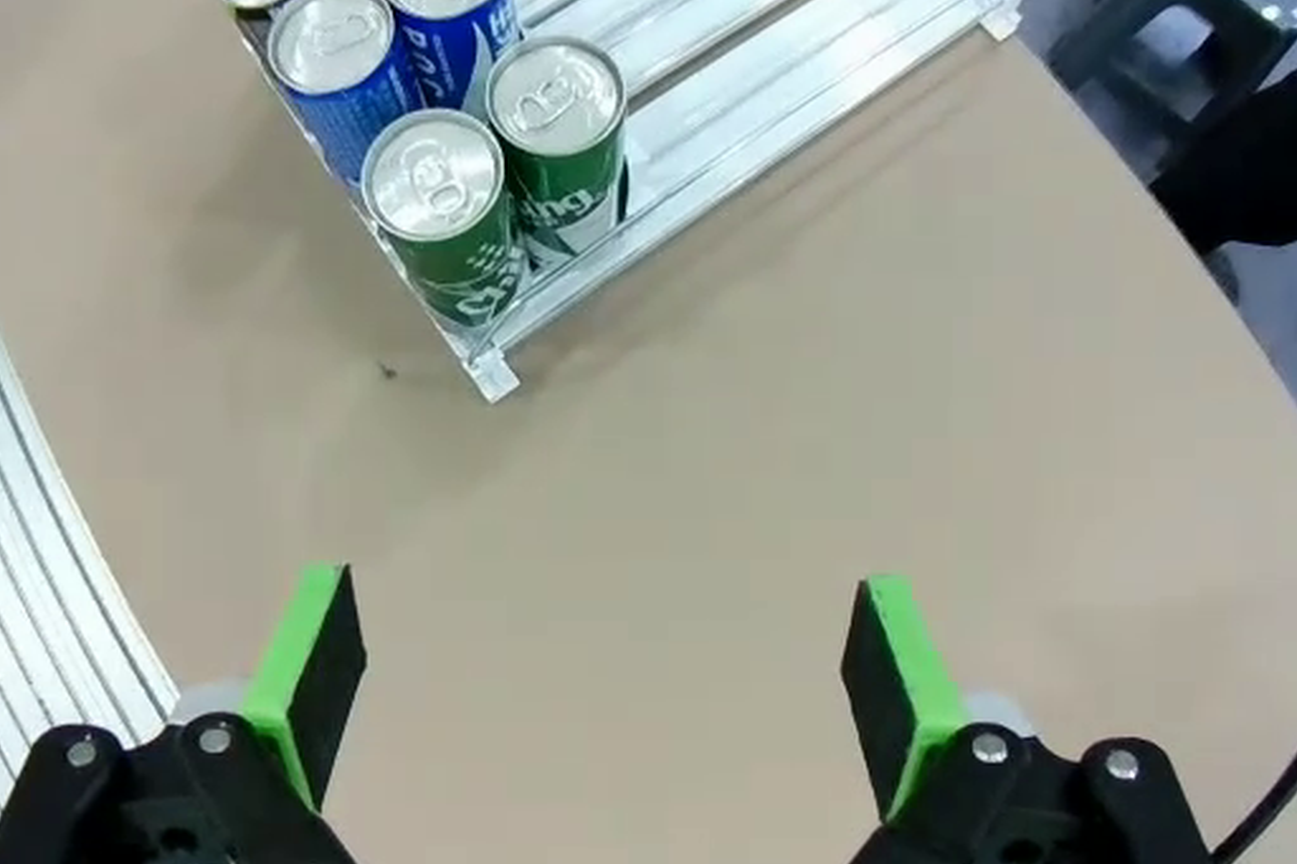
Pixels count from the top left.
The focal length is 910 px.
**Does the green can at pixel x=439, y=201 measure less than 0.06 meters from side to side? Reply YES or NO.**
YES

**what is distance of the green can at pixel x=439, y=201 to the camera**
Approx. 0.318 meters

